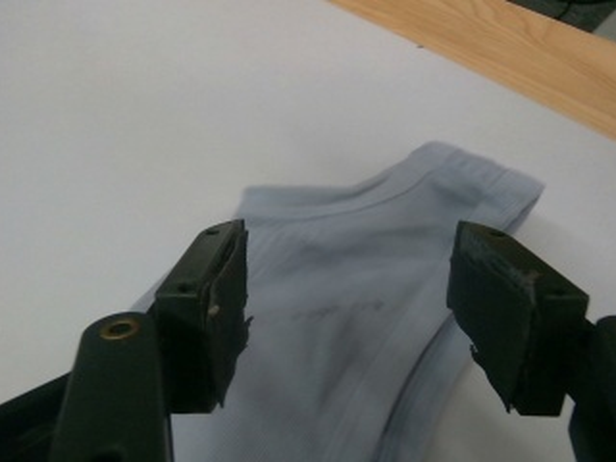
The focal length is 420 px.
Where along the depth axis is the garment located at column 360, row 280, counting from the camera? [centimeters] 18.5 centimeters
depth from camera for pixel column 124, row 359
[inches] 2.4 inches
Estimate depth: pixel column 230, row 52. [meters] 0.280 meters
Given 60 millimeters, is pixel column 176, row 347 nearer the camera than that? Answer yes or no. no
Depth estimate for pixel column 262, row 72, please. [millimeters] 268 millimeters
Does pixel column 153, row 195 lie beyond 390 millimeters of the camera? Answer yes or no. no
